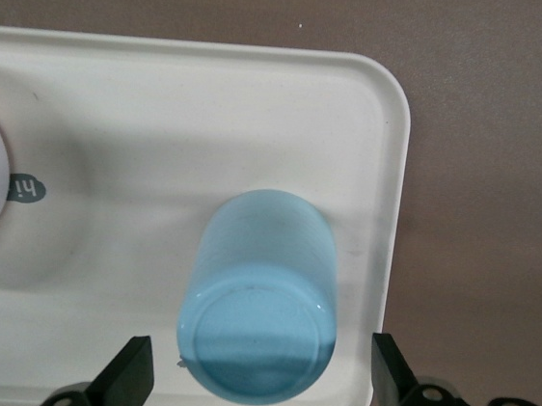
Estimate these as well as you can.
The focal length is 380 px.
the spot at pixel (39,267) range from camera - 21.2 cm.
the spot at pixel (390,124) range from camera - 18.8 cm.
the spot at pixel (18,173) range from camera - 19.9 cm.
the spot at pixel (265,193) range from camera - 19.6 cm.
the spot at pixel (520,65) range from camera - 18.2 cm.
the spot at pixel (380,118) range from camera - 18.8 cm.
